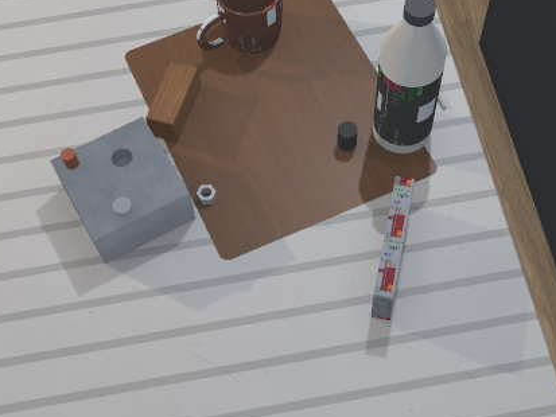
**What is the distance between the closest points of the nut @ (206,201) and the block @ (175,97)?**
72 millimeters.

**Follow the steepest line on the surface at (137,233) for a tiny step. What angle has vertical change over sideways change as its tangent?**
90°.

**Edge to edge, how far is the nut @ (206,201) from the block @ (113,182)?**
14 millimeters.

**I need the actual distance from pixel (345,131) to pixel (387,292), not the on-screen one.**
216 millimeters.

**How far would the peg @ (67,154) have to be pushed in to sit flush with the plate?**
19 millimeters.

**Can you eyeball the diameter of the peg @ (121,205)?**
19 millimeters.

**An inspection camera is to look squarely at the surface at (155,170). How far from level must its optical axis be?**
90°.

